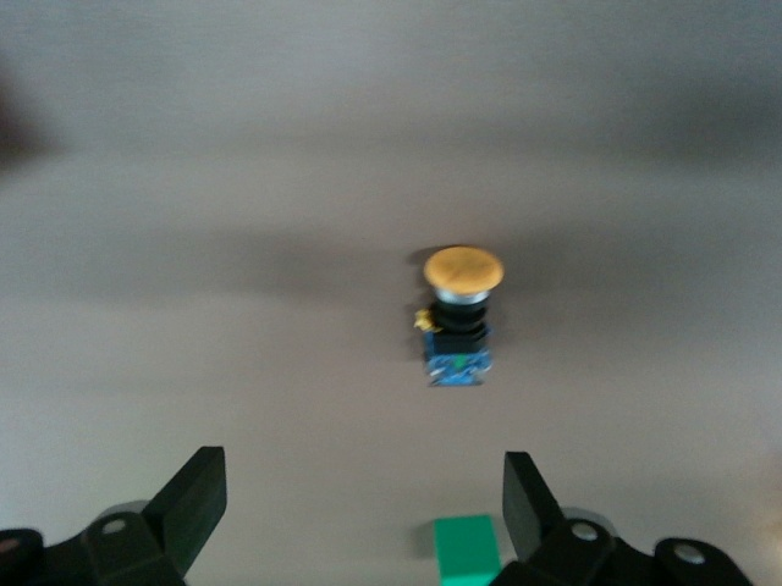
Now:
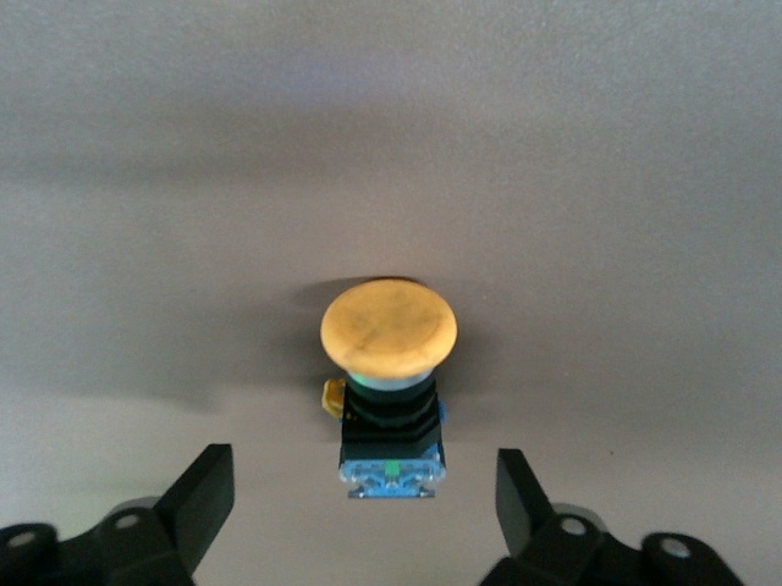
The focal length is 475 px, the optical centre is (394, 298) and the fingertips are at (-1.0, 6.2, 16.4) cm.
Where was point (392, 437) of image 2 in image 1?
[461, 339]
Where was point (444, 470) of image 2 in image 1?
[490, 363]
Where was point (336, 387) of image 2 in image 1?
[425, 314]
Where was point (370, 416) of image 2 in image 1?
[449, 324]
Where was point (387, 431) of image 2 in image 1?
[458, 334]
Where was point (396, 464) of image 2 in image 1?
[462, 358]
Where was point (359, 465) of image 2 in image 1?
[440, 360]
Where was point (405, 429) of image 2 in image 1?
[469, 333]
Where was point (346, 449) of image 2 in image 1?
[432, 348]
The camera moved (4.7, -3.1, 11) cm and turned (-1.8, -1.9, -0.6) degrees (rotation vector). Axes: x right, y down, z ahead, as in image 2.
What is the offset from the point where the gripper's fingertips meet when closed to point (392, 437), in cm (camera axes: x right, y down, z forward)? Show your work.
Same point in image 1: (461, 339)
Lens distortion: small
With the camera's turn undone = (461, 339) rotated by (1.8, 1.9, 0.6) degrees = (477, 325)
Shift in y = 325 - 437 = -112 px
Pixels from centre = 325 - 298 = 27 px
Depth = (focal length * move down - pixels from centre * move ahead) / shift = (475 * (-3.1) - 27 * 11) / (-112) = (-1472.5 - 297) / (-112) = -1769.5 / (-112) = 15.8 cm
Right of the camera = (x - centre x) * depth / focal length = (392 - 394) * 15.8 / 475 = -0.1 cm
Down from the camera = (y - centre y) * depth / focal length = (437 - 298) * 15.8 / 475 = 4.6 cm
From the fingertips = (right, down, depth) - fingertips = (-0.1, 4.6, 15.8) - (-1.0, 6.2, 16.4) = (0.9, -1.6, -0.6) cm
Would closing now pinch that exact spot? maybe
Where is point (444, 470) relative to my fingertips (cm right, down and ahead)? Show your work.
Same point in image 1: (490, 363)
Lens distortion: small
With the camera's turn undone = (490, 363) rotated by (1.8, 1.9, 0.6) degrees = (505, 349)
Shift in y = 349 - 470 = -121 px
Pixels from centre = 349 - 298 = 51 px
Depth = (focal length * move down - pixels from centre * move ahead) / shift = (475 * (-3.1) - 51 * 11) / (-121) = (-1472.5 - 561) / (-121) = -2033.5 / (-121) = 16.8 cm
Right of the camera = (x - centre x) * depth / focal length = (444 - 394) * 16.8 / 475 = 1.8 cm
Down from the camera = (y - centre y) * depth / focal length = (470 - 298) * 16.8 / 475 = 6.1 cm
From the fingertips = (right, down, depth) - fingertips = (1.8, 6.1, 16.8) - (-1.0, 6.2, 16.4) = (2.8, -0.1, 0.4) cm
Would closing now pinch that exact spot? maybe
